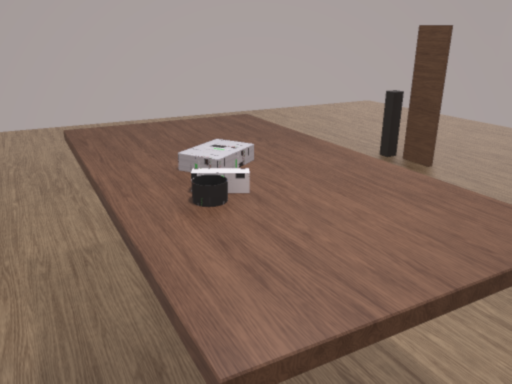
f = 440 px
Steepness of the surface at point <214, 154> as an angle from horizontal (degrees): 2 deg
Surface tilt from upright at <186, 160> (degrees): 1 deg
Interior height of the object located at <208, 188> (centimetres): 3.3 cm
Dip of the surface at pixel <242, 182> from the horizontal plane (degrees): 90 deg
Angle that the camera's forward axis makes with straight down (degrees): 70 deg
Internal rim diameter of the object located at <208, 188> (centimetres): 5.9 cm
